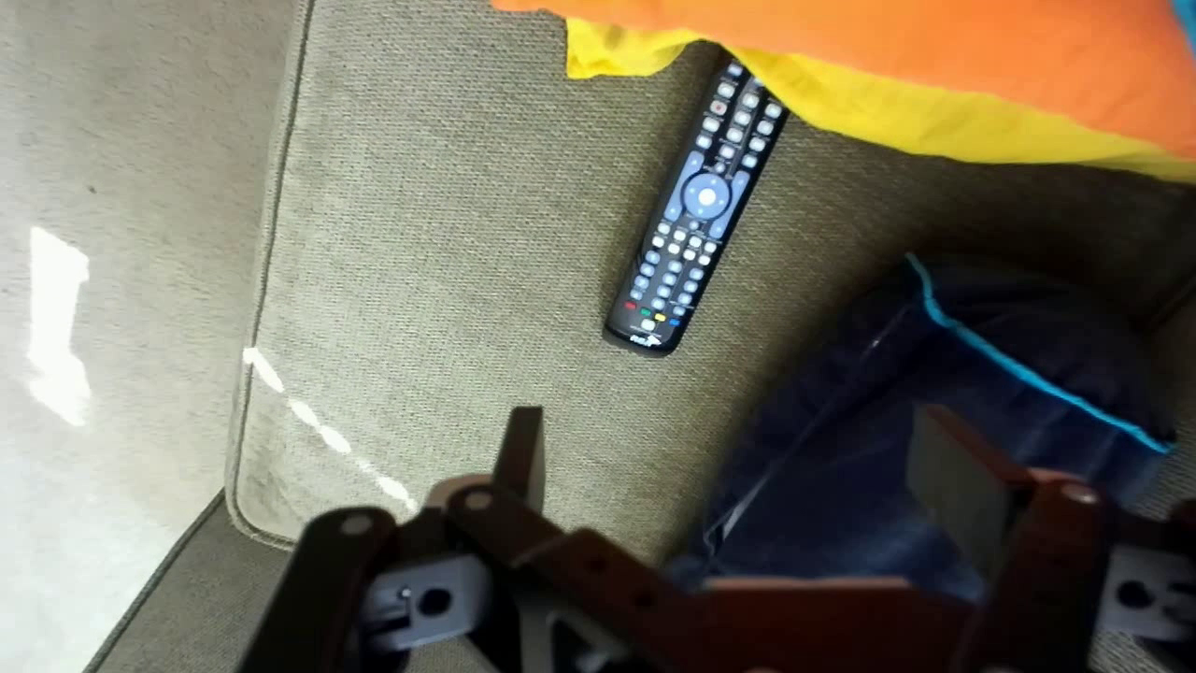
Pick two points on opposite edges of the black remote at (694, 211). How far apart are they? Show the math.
True size ≈ 4.6 cm
Endpoints: (661, 196), (733, 228)
Size in pixels = √((733 - 661)² + (228 - 196)²) = 79 px
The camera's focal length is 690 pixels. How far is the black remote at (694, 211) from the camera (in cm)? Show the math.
Distance from the camera = focal length × true size / size in pixels = 690 × 4.6 / 79 = 40.2 cm
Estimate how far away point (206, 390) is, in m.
1.056
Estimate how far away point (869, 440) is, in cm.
36.1
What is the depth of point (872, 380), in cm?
36.6
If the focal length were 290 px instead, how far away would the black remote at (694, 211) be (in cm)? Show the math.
Distance from the camera = focal length × true size / size in pixels = 290 × 4.6 / 79 = 16.9 cm
